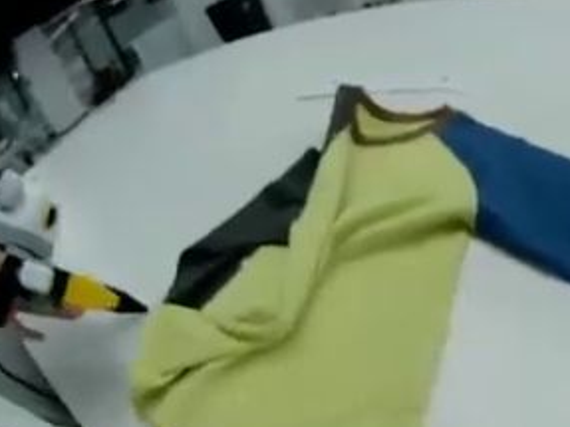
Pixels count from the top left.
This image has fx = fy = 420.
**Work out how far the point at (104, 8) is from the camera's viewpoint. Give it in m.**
4.663

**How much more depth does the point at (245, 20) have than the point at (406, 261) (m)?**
2.477

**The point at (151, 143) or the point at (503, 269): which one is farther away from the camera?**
point at (151, 143)

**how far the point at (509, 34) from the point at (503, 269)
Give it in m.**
0.548

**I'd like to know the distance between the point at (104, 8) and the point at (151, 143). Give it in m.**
4.993

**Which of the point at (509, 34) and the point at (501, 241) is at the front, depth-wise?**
point at (501, 241)

